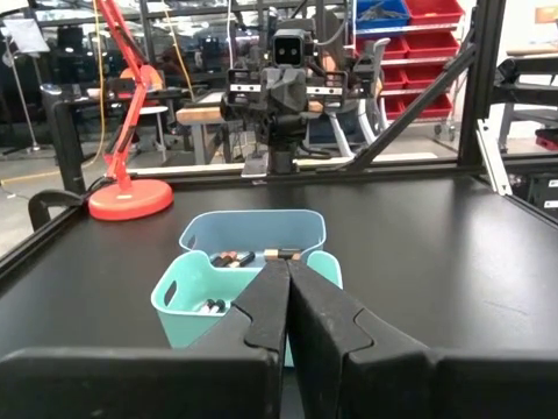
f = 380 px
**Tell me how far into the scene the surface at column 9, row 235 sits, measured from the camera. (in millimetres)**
2840 mm

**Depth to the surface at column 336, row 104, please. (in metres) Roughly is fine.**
0.59 m

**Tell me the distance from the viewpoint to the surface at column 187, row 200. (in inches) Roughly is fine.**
27 in

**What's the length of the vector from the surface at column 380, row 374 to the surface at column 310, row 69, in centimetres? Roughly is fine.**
61 cm

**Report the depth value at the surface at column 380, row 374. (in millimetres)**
47 mm

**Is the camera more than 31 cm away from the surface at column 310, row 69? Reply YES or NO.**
YES

